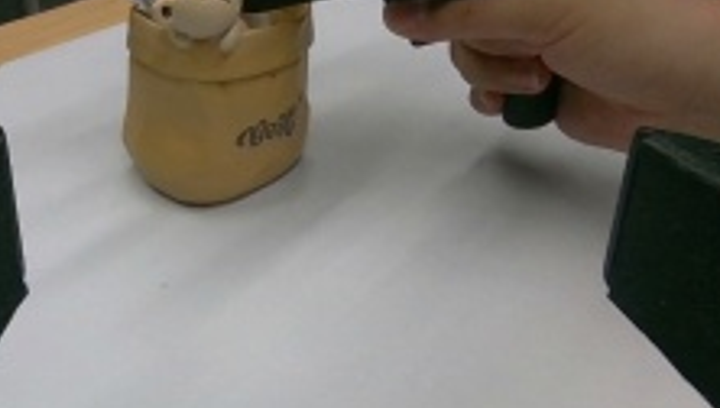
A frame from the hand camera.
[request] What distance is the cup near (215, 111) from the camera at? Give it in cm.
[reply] Around 27.6 centimeters
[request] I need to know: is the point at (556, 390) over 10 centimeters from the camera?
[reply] Yes
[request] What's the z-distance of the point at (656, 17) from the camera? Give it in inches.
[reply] Around 10.3 inches
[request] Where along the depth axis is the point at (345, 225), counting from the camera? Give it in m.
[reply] Around 0.302 meters
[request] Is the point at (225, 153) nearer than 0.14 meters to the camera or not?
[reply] No
